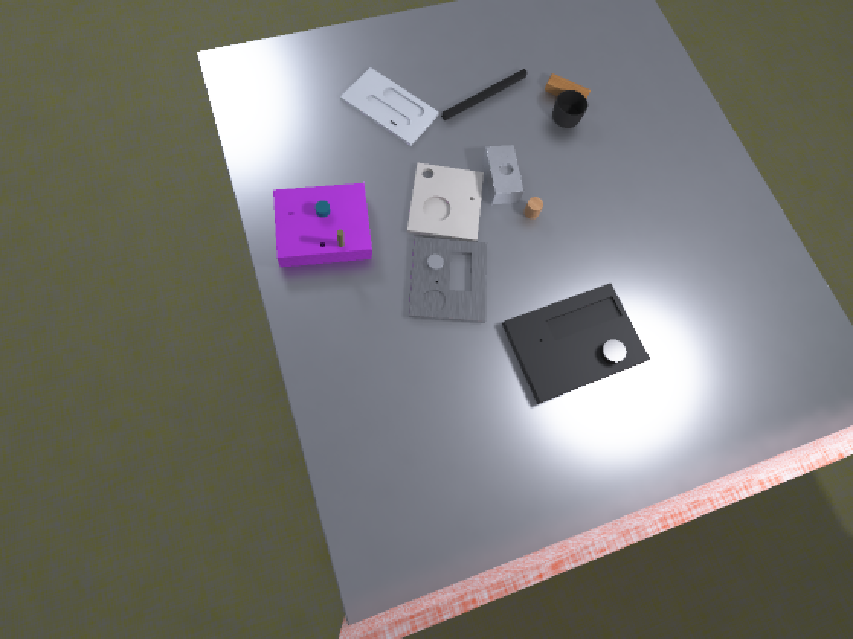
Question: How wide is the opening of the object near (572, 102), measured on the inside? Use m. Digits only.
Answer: 0.060

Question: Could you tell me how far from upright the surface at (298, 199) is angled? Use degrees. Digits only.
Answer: 90

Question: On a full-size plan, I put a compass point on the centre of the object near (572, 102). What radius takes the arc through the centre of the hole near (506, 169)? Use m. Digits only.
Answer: 0.210

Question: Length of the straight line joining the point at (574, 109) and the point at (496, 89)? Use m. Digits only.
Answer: 0.165

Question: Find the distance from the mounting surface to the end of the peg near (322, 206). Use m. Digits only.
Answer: 0.017

